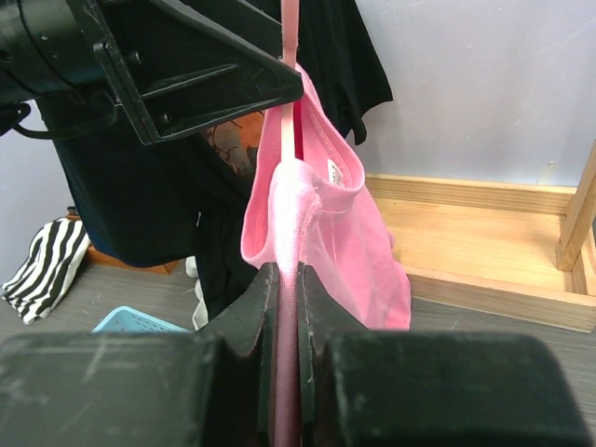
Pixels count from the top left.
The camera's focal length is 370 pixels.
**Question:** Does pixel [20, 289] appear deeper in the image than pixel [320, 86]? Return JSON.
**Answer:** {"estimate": true}

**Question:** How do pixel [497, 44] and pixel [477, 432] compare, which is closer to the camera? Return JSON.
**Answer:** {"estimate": "pixel [477, 432]"}

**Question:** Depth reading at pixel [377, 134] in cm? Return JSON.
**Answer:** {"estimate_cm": 72.9}

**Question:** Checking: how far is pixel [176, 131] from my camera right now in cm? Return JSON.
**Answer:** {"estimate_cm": 18.7}

